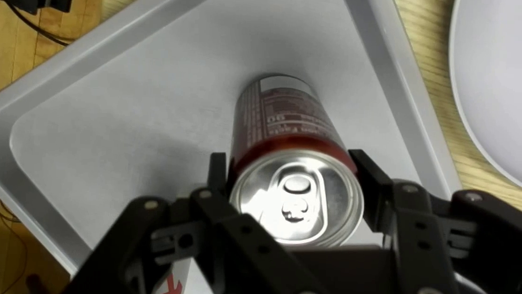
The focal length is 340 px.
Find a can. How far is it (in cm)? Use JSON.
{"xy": [294, 187], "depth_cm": 14.4}
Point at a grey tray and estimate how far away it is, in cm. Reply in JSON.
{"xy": [98, 134], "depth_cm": 25.4}
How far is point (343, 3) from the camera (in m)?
0.202
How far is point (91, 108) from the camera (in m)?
0.246
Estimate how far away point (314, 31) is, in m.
0.210
